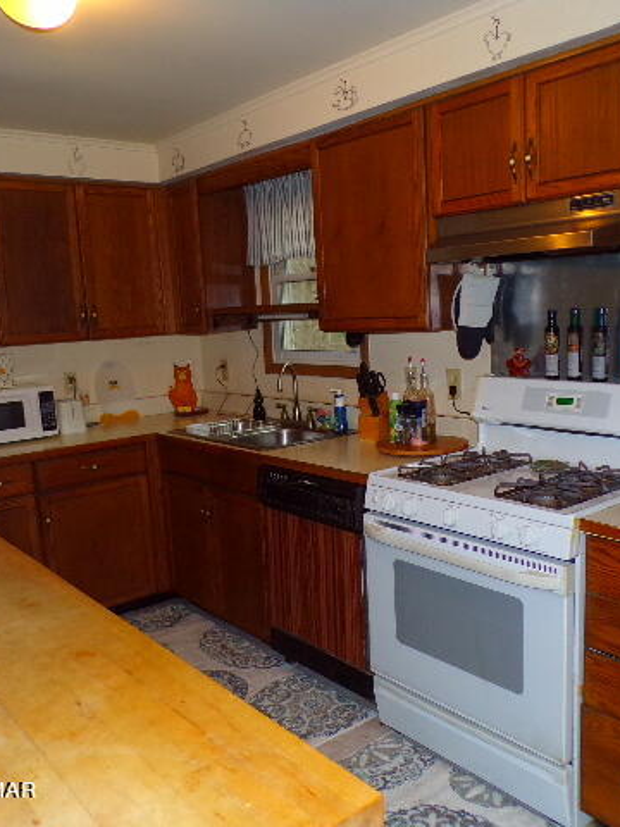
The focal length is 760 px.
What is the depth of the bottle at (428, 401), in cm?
289.8
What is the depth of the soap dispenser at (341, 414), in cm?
330.0
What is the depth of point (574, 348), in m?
2.479
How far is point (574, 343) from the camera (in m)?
2.479
